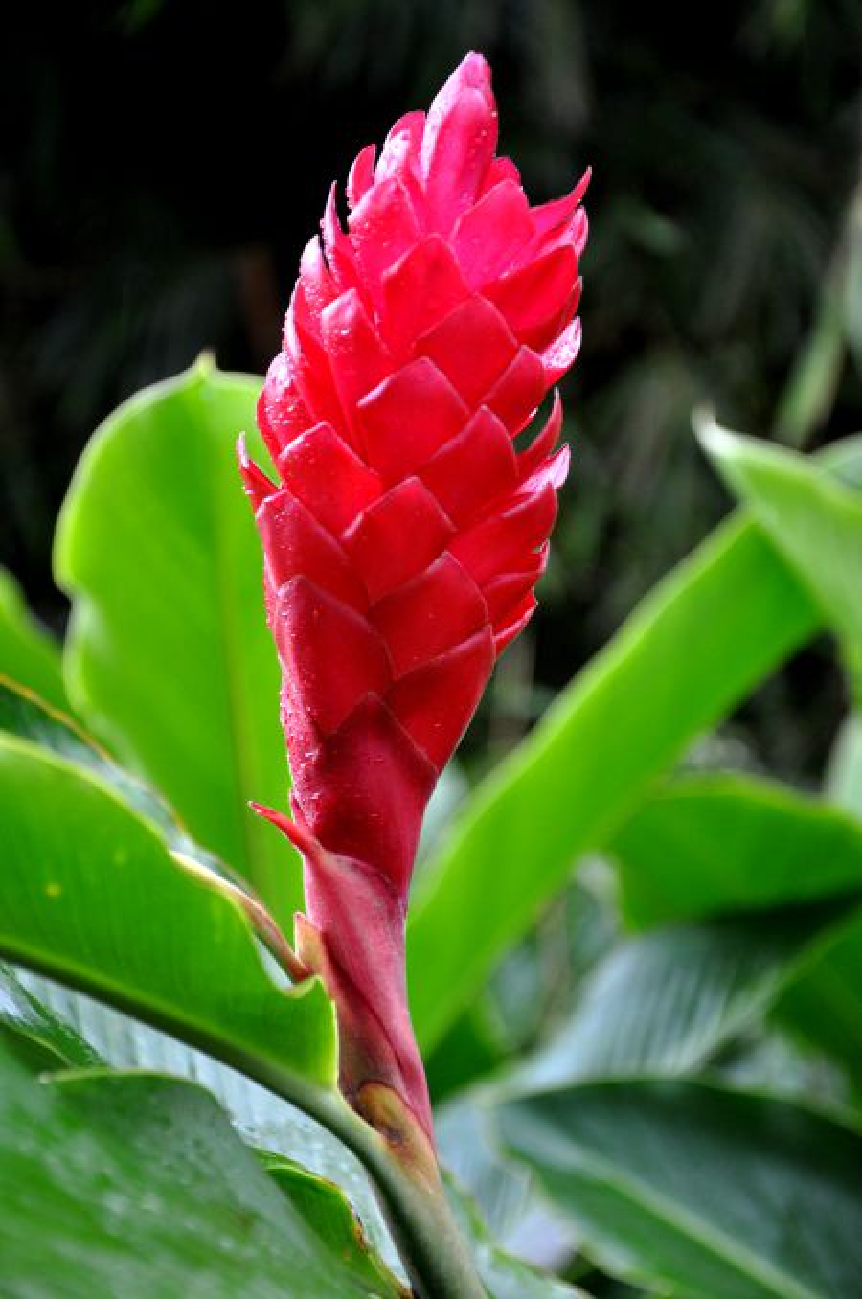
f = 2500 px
How much farther pixel column 186, row 740 is than pixel column 240, row 970 from the camera: 240 millimeters.
The depth of the green leaf at column 179, row 615 is 508 millimeters.
Straight-line distance, the green leaf at column 179, row 615 to pixel column 726, row 920: 133 millimeters.
In this image, the depth of pixel column 715, row 681 is roughly 504 millimeters.
Between pixel column 715, row 681 and pixel column 186, row 740, the distance is 110 millimeters.
In camera coordinates, pixel column 726, row 920 has a depth of 532 millimeters.
